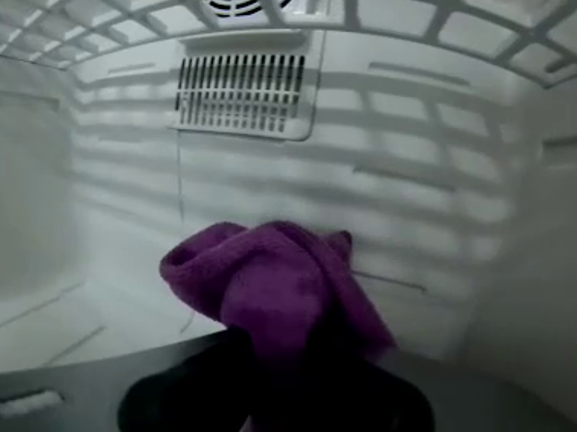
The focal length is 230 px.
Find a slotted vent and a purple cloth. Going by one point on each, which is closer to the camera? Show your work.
Slotted vent: at (227, 93), depth ≈ 13.2 cm
Purple cloth: at (270, 280), depth ≈ 8.7 cm
Compare the depths: 8.7 < 13.2
Closer to the camera: purple cloth
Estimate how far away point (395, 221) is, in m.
0.119
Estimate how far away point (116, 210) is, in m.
0.173
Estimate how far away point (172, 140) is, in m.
0.148
